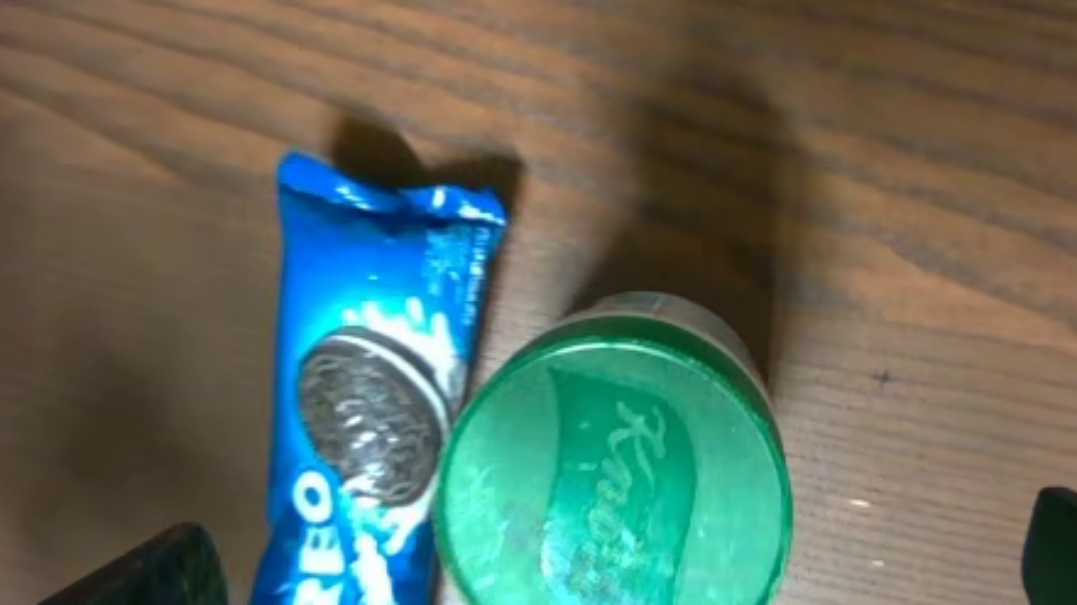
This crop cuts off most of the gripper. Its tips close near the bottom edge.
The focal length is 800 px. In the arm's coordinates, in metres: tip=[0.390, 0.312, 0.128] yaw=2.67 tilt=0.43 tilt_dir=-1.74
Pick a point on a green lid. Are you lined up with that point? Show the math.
Green lid: at (615, 488)
Where the gripper would land: (640, 482)
Gap right in the image ~ -0.005 m
Gap up in the image ~ -0.001 m
Image right, in the arm's axes = (cos(yaw), sin(yaw)) = (cos(2.67), sin(2.67)) = (-0.891, 0.454)
Image up, in the arm's axes = (-sin(yaw), cos(yaw)) = (-0.454, -0.891)
Move = gap right * image right + gap up * image up = -0.005 * (-0.891, 0.454) + (-0.001) * (-0.454, -0.891) = (0.005, -0.001) m
New position = tip + move = (0.390, 0.312) + (0.005, -0.001) = (0.395, 0.311) m
Length of the move = sqrt(0.005**2 + (-0.001)**2) = 0.005 m
Lined up (within 0.02 m)? 0.005 < 0.02, so yes
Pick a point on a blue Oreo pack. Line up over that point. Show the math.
Blue Oreo pack: at (392, 251)
Where the gripper would land: (640, 482)
Gap right in the image ~ -0.070 m
Gap up in the image ~ 0.042 m
Image right, in the arm's axes = (cos(yaw), sin(yaw)) = (cos(2.67), sin(2.67)) = (-0.891, 0.454)
Image up, in the arm's axes = (-sin(yaw), cos(yaw)) = (-0.454, -0.891)
Move = gap right * image right + gap up * image up = -0.070 * (-0.891, 0.454) + 0.042 * (-0.454, -0.891) = (0.043, -0.069) m
New position = tip + move = (0.390, 0.312) + (0.043, -0.069) = (0.433, 0.243) m
Length of the move = sqrt(0.043**2 + (-0.069)**2) = 0.081 m
Lined up to begin with (within 0.02 m)? 0.081 >= 0.02, so no
